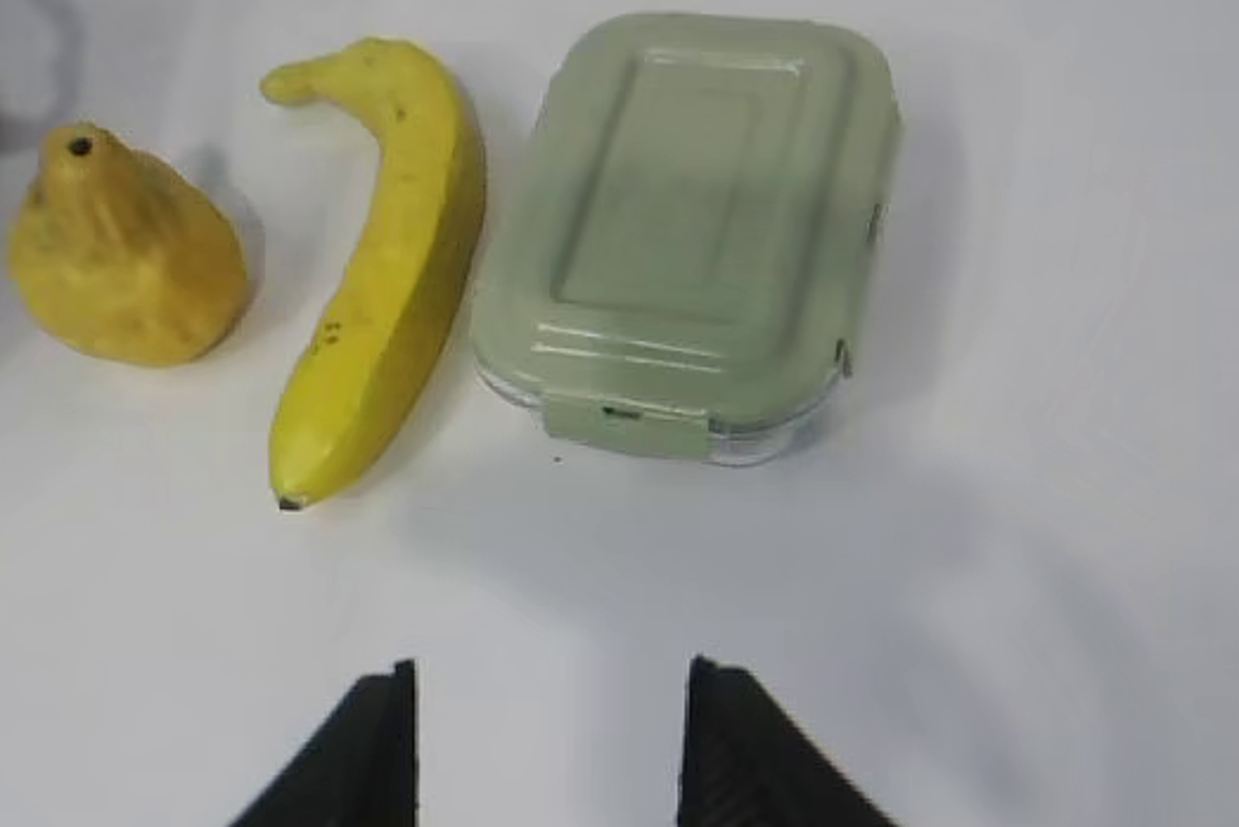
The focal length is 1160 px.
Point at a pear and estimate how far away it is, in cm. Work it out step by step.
Pixel: (126, 259)
Edge pixels: (83, 351), (174, 166)
Size in pixels = √((174 - 83)² + (351 - 166)²) = 206 px
Physical size ≈ 6.6 cm
Depth = focal length × physical size / size in pixels = 1160 × 6.6 / 206 = 37.2 cm
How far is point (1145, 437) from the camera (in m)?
0.33
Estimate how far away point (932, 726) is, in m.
0.30
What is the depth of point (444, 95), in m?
0.40
